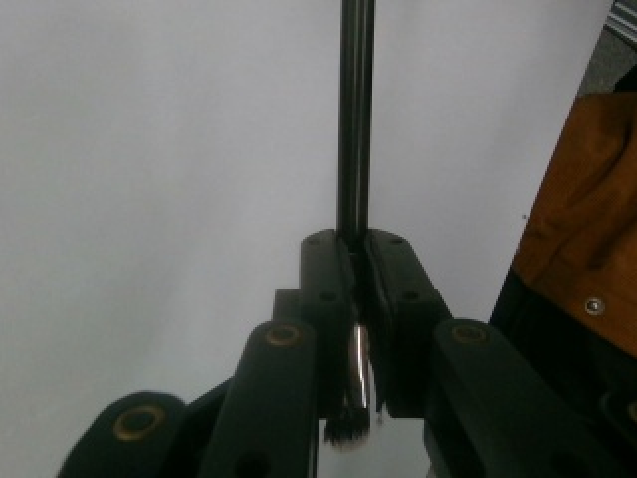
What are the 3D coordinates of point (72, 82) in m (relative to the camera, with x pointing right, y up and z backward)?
(-0.108, 0.069, -0.187)

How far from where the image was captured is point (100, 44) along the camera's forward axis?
0.193m

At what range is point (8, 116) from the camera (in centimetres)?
17.9

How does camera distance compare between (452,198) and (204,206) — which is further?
(452,198)

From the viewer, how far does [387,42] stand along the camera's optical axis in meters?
0.221

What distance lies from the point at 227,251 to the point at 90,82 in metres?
0.097

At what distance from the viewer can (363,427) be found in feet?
0.298

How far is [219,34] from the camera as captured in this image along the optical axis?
0.204m

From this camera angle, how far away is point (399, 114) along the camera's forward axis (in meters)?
0.215

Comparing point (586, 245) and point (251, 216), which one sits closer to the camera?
point (251, 216)

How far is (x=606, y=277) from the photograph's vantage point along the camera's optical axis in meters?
0.253

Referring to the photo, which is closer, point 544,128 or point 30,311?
point 30,311

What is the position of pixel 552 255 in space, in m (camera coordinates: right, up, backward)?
(0.160, -0.012, -0.297)

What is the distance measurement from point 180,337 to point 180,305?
0.043 ft

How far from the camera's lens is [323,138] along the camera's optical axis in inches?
8.07

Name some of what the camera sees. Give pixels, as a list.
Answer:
- handle (355, 120)

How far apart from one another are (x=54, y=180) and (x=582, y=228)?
1.015ft

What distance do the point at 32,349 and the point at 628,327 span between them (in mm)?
290
